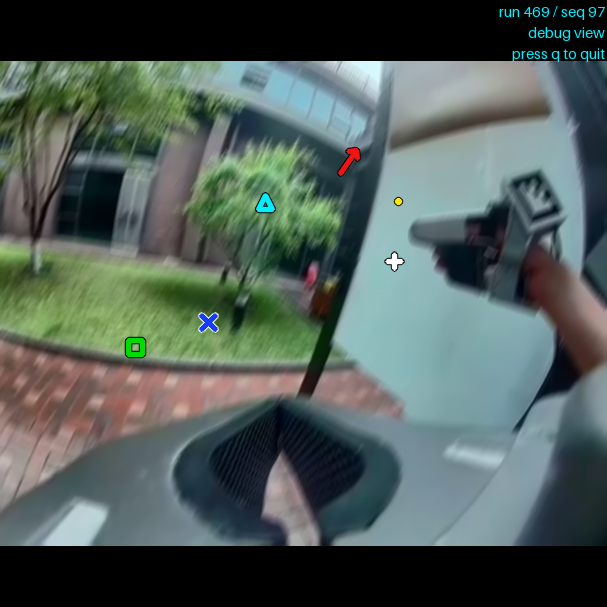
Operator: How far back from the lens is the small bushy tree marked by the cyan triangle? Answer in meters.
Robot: The camera is 2.20 metres from the small bushy tree marked by the cyan triangle.
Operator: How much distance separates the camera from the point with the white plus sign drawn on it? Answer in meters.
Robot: Looks like 0.55 metres.
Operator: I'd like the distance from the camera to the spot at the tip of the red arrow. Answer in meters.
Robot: Maybe 5.45 metres.
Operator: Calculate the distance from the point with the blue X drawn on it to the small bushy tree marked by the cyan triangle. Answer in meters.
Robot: 1.72 metres
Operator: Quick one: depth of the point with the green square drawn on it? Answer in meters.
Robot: The depth is 1.25 metres.
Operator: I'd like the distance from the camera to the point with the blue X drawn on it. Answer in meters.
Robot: Close to 2.17 metres.
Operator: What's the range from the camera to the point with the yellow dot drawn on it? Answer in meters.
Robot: Its depth is about 0.54 metres.
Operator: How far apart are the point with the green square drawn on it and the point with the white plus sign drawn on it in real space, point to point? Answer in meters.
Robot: Somewhere around 1.98 metres.
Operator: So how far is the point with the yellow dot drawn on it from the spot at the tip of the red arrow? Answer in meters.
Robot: Approximately 7.22 metres.
